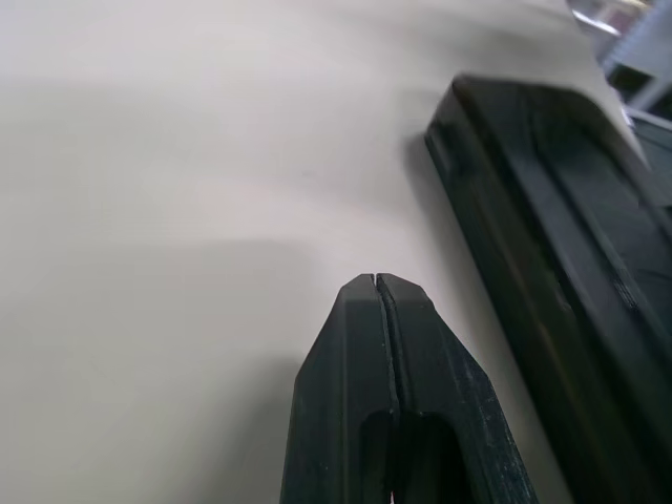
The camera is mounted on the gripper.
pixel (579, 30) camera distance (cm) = 31.5
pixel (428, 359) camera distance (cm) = 6.4
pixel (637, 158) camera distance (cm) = 16.4
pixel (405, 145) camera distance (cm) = 17.6
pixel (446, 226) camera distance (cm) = 15.5
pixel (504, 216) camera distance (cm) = 13.4
